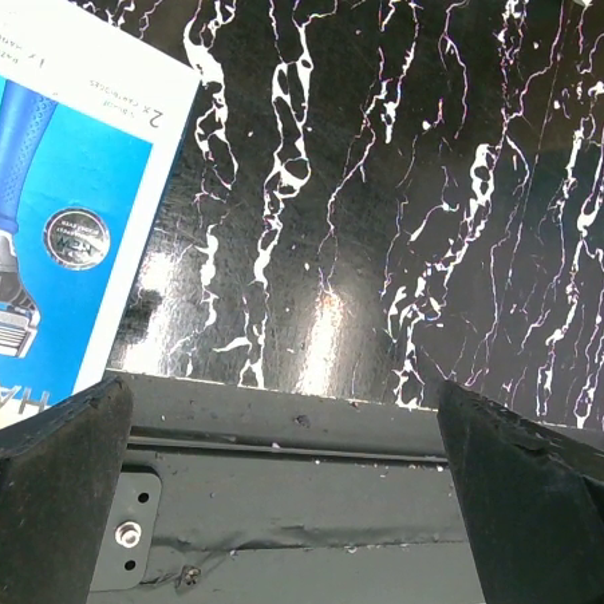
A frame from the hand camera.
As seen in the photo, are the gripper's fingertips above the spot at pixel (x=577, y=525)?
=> yes
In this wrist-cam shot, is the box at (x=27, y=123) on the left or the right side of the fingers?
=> left
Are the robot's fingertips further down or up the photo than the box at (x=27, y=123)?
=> down
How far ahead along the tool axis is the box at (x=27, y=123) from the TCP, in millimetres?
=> 127 mm
